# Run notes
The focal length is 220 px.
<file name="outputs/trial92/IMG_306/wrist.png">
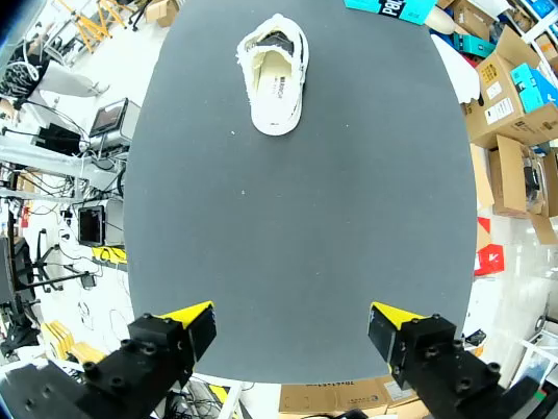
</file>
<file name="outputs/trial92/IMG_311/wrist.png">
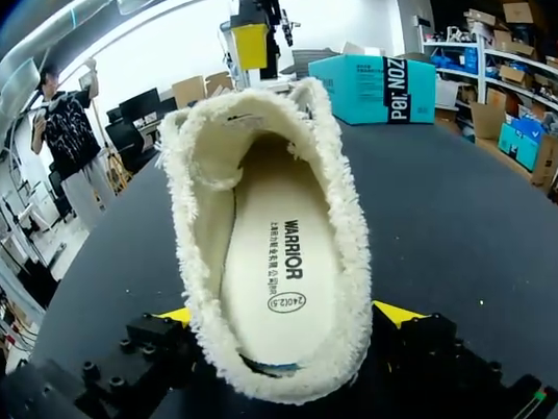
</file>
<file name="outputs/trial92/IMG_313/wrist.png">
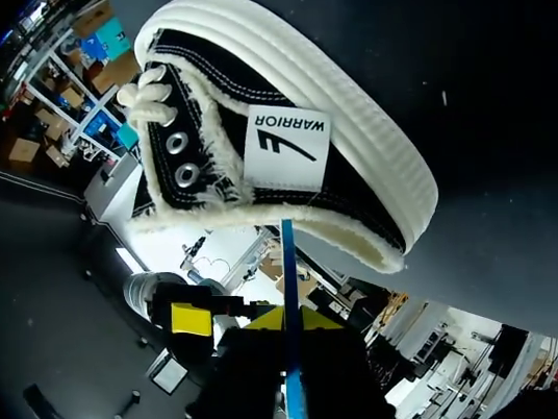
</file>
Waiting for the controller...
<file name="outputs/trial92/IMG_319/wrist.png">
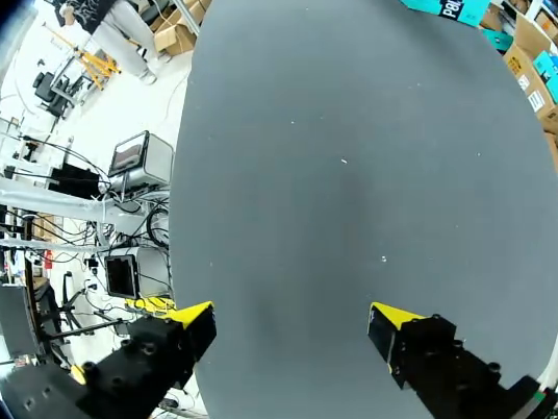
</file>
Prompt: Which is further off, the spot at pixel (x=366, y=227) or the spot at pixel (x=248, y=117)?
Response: Measured from the camera, the farther of the spot at pixel (x=366, y=227) and the spot at pixel (x=248, y=117) is the spot at pixel (x=248, y=117).

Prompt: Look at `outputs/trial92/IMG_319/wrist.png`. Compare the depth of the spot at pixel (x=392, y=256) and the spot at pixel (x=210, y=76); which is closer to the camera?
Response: Between the spot at pixel (x=392, y=256) and the spot at pixel (x=210, y=76), the one more in the foreground is the spot at pixel (x=392, y=256).

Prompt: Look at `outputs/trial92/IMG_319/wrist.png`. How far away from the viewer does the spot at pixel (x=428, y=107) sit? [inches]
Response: The camera is separated from the spot at pixel (x=428, y=107) by 8.7 inches.

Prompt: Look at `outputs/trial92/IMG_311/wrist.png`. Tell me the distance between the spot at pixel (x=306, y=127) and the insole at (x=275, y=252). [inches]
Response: Straight-line distance, the spot at pixel (x=306, y=127) to the insole at (x=275, y=252): 2.5 inches.

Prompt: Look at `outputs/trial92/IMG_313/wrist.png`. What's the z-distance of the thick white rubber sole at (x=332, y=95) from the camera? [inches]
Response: The thick white rubber sole at (x=332, y=95) lies at roughly 3.5 inches from the camera.

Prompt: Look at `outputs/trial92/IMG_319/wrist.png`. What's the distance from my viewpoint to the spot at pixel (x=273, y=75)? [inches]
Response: In camera coordinates, the spot at pixel (x=273, y=75) has a depth of 10.8 inches.

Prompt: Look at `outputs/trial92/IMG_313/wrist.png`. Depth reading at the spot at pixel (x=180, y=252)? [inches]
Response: The distance between the camera and the spot at pixel (x=180, y=252) comes out to 126.7 inches.

